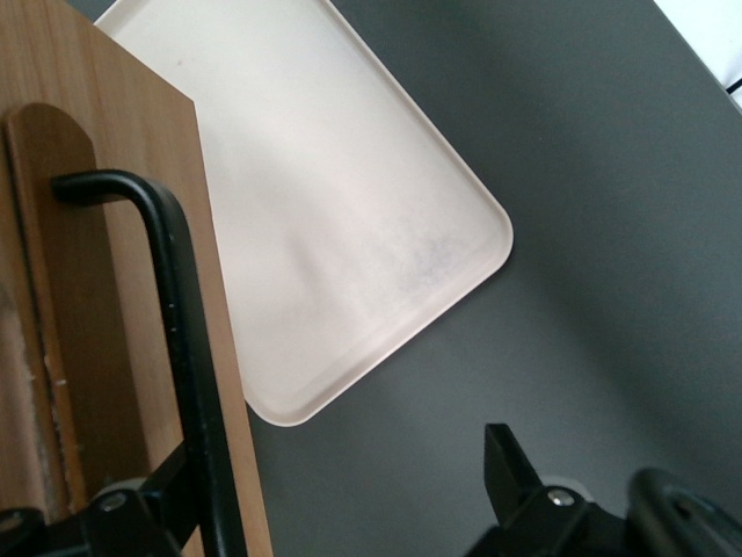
What's the planar correction from the current tool axis to the handle at (186, 348)? Use cm. Roughly is fine. Tell me briefly.
=> 4cm left and 4cm up.
